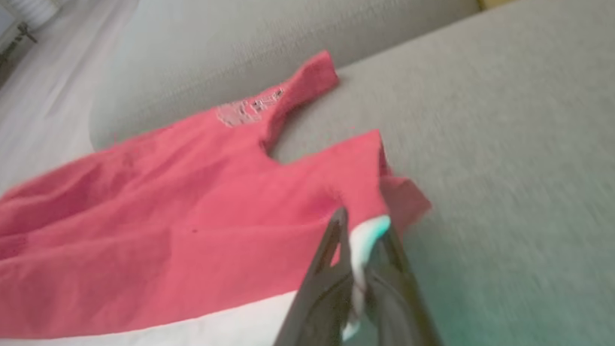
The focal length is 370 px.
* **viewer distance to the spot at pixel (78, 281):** 16.8 cm
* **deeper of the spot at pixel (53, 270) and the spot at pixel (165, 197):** the spot at pixel (165, 197)
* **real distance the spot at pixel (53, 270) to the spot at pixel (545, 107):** 24.3 cm
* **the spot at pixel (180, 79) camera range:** 49.2 cm
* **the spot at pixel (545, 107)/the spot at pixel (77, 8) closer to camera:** the spot at pixel (545, 107)
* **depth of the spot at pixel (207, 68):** 47.9 cm
